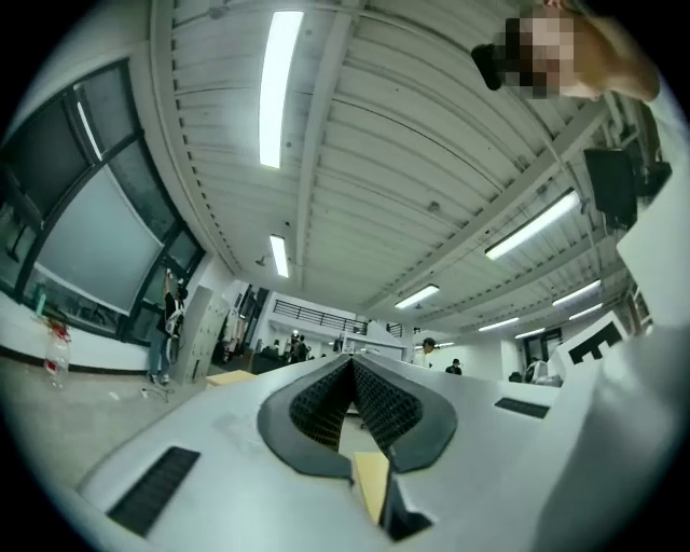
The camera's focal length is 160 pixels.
Input: So how far away from us is pixel (329, 197) in this picture?
a. 3.3 metres
b. 0.9 metres
c. 1.8 metres
Output: c
Input: How far off is pixel (425, 321) from whoever took this picture?
a. 4.6 metres
b. 9.2 metres
Output: a
Input: Could you tell me how far apart pixel (329, 197) and pixel (287, 136) really are?
a. 1.5 metres
b. 0.8 metres
c. 0.4 metres
d. 2.9 metres
Output: b
Input: Can you tell if pixel (410, 245) is more than 4.9 metres away from the camera?
a. Yes
b. No
Output: b
Input: Please determine how far apart pixel (384, 266) and pixel (451, 166) are.
a. 6.6 metres
b. 12.8 metres
c. 1.8 metres
d. 3.5 metres
Output: c
